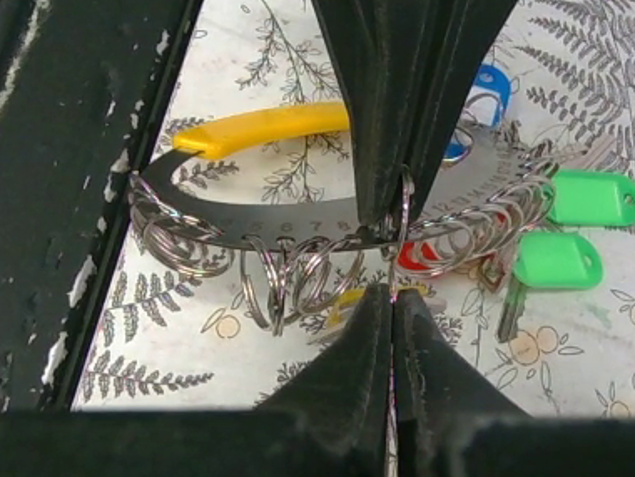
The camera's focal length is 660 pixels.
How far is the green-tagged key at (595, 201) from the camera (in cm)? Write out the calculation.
Real size ≈ 2.0 cm
Edges: (594, 225), (598, 173)
Size in the image = sqrt((598 - 594)^2 + (225 - 173)^2) = 52 px
Distance from the camera = focal length * real size / size in the image = 660 * 2.0 / 52 = 25.4 cm
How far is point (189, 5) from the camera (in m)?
0.245
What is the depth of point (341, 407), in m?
0.081
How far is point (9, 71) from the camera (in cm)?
21.8
